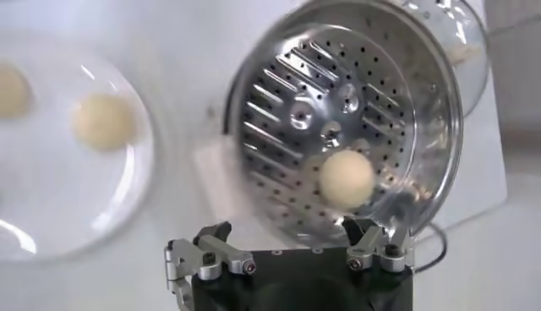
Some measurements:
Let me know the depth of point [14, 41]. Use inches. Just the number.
14.8

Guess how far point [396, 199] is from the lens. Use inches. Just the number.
15.6

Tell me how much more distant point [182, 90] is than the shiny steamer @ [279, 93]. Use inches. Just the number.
4.5

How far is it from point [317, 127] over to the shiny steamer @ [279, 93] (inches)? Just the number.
2.7

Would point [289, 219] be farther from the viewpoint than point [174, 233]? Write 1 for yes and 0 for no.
0

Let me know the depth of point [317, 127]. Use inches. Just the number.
14.6

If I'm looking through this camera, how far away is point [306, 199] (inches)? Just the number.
14.7

